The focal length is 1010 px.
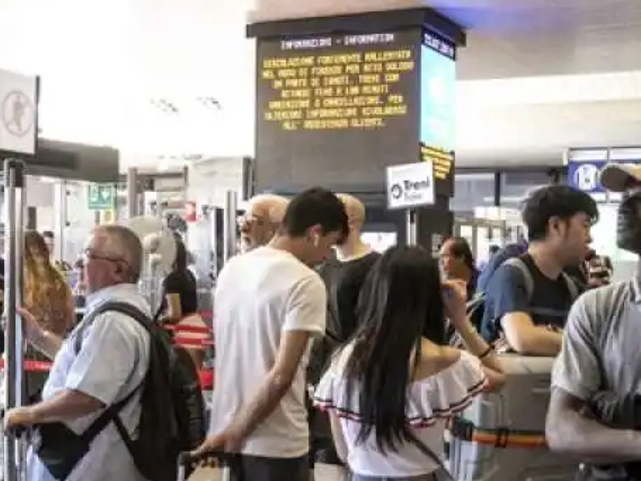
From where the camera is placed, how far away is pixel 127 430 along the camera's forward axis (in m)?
3.23

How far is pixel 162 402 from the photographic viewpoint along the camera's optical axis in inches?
129

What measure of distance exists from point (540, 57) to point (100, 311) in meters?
6.19

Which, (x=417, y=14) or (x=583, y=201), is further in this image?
(x=417, y=14)

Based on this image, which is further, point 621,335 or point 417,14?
point 417,14

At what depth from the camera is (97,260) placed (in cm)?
335

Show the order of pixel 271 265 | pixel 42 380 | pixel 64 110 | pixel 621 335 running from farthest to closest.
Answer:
1. pixel 64 110
2. pixel 42 380
3. pixel 271 265
4. pixel 621 335

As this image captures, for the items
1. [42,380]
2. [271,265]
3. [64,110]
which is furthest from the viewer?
[64,110]

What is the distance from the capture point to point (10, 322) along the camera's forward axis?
354cm

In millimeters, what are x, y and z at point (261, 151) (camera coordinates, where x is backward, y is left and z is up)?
(-7753, 446, 672)

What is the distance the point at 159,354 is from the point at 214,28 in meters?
5.14

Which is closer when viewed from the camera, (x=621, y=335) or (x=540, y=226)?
(x=621, y=335)

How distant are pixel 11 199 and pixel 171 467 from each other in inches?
44.1

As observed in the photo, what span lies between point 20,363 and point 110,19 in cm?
467

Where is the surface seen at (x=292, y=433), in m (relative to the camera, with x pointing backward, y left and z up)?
(-3.28, 0.09, -0.63)

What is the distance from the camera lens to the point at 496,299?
3.55 m

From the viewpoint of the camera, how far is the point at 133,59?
9684mm

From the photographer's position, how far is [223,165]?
64.0ft

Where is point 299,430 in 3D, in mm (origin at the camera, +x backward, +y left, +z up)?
(-3315, 70, -626)

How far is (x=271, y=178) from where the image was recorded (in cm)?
770

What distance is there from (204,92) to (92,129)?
178 inches

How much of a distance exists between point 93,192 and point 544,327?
54.8ft

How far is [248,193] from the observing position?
10.2 metres
